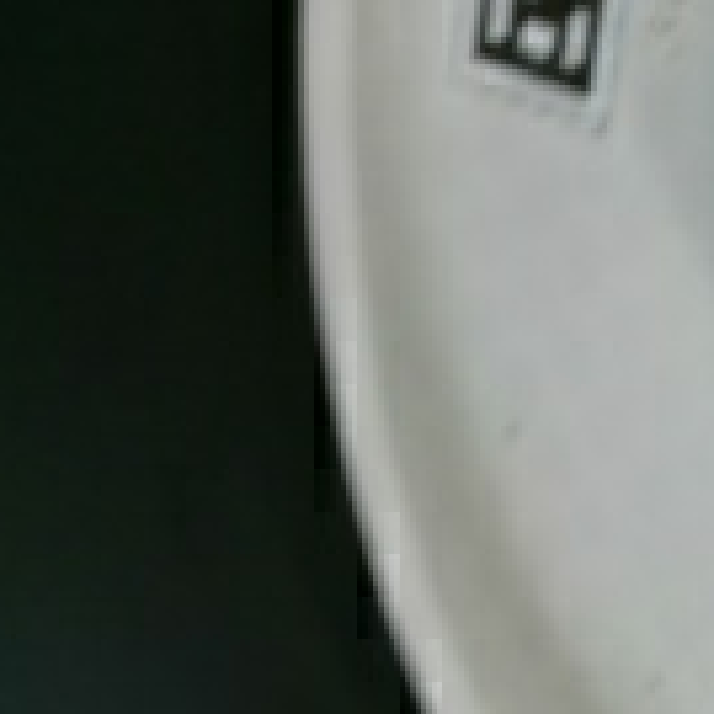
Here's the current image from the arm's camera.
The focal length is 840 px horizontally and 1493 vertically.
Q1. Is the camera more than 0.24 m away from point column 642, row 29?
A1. no

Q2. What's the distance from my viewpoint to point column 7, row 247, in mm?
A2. 140 mm from the camera.

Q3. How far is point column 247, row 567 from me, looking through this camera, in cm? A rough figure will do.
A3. About 15 cm from the camera.

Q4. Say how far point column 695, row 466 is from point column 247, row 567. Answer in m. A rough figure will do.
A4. roughly 0.08 m

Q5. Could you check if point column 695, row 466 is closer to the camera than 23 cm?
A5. yes

